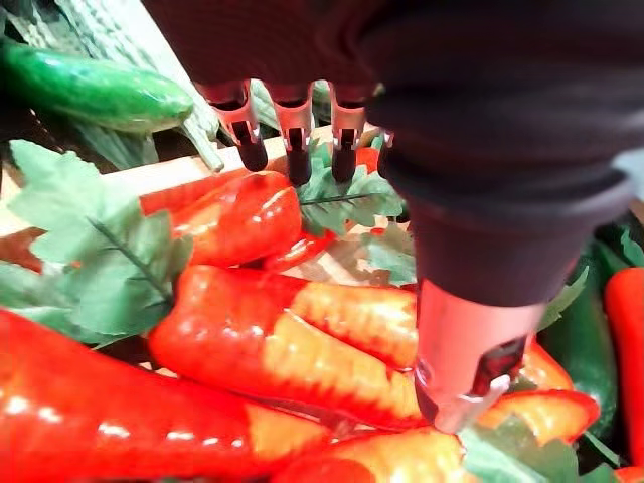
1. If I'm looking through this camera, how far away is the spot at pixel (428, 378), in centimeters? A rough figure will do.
Around 8 cm.
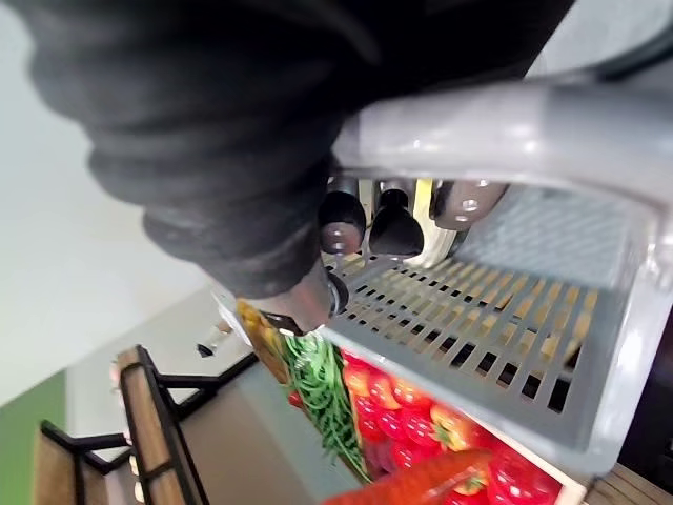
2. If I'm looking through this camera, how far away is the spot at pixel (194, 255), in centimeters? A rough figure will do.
Around 7 cm.
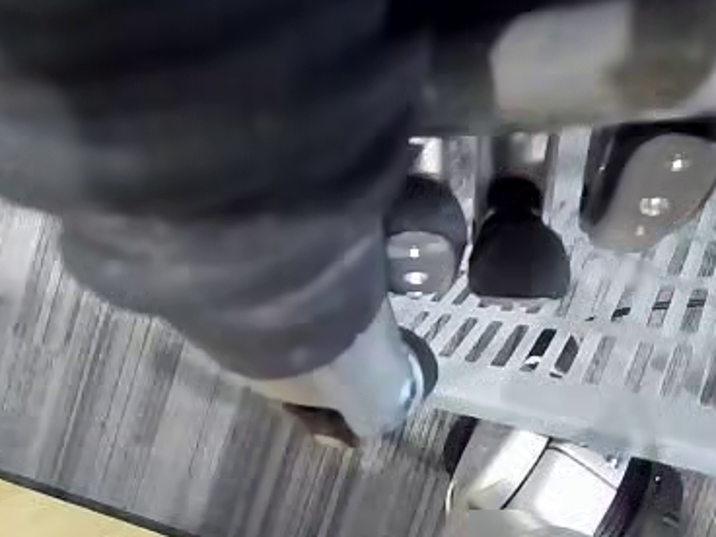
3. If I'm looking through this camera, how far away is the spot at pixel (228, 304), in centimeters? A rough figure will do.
Around 7 cm.
